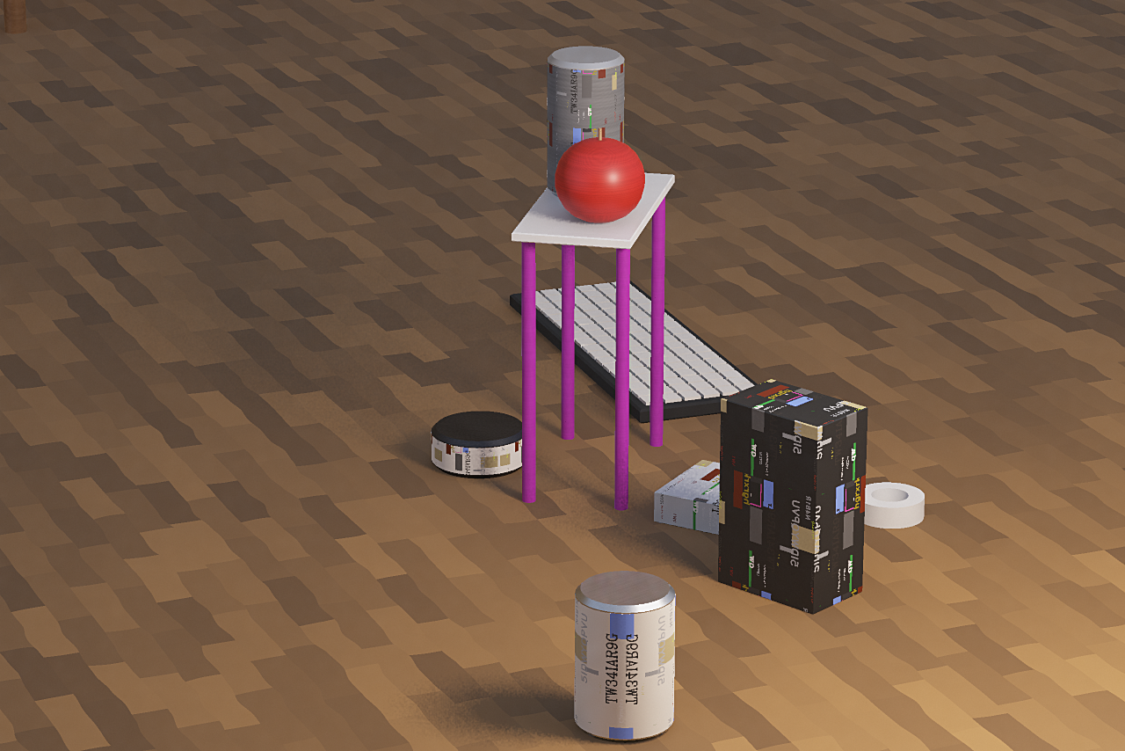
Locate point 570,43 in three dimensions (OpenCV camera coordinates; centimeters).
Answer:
(1.1, -41.8, 468.0)

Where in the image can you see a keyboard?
(684, 352)

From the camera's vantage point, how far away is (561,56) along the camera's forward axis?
3166 millimetres

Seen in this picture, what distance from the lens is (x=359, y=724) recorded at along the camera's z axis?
9.093 feet

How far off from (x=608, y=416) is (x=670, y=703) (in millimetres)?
681

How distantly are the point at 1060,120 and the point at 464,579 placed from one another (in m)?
1.54

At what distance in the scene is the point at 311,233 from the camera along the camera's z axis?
12.876 ft

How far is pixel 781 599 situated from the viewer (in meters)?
2.98

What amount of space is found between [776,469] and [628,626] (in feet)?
0.97

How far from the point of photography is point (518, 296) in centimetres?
368.1

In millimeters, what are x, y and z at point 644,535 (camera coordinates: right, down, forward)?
(69, 134, 3126)

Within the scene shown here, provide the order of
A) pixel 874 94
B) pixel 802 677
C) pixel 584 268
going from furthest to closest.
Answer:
pixel 874 94 > pixel 584 268 > pixel 802 677

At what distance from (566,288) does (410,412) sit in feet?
0.70

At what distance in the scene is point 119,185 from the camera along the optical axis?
4.09 metres

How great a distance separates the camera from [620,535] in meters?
3.13

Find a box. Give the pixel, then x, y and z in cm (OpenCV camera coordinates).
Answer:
(792, 495), at (18.3, 9.5, 294.9)

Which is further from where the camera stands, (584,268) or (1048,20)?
(1048,20)

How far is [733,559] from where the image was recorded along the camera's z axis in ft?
9.88

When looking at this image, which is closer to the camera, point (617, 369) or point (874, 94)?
point (617, 369)
